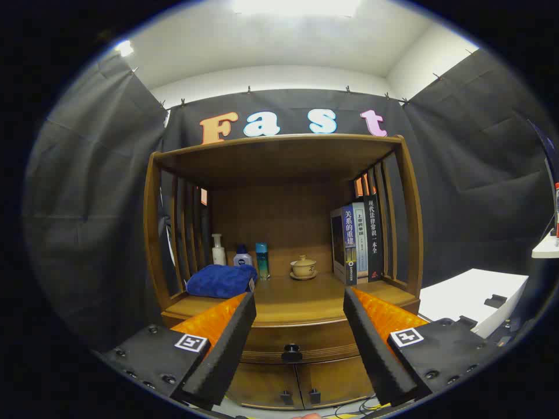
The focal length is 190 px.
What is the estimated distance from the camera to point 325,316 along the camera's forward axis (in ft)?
1.020

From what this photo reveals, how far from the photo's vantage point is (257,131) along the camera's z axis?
49.53 inches

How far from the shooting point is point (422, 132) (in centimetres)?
126.8

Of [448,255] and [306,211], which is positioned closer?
[306,211]

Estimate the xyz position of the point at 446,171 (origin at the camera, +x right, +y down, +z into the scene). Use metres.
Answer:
(1.357, -0.389, 1.094)

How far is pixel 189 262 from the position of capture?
1.631ft

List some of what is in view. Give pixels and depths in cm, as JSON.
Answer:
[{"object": "lidded beige teacup", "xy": [303, 266], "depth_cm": 58.1}, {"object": "folded blue towel", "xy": [221, 281], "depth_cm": 45.7}]

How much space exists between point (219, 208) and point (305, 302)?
1.665 ft

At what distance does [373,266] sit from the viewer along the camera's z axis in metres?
0.468

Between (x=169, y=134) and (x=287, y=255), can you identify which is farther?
(x=169, y=134)

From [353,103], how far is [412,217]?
1.529 m

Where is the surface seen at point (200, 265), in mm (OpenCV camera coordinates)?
(-261, 203, 555)

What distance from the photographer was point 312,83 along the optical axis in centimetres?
145.0

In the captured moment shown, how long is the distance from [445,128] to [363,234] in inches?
62.49

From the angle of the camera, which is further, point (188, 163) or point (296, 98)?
point (296, 98)

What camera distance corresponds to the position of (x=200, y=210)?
0.624 m

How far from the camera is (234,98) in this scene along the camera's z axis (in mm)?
1346

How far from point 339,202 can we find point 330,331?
0.532 meters
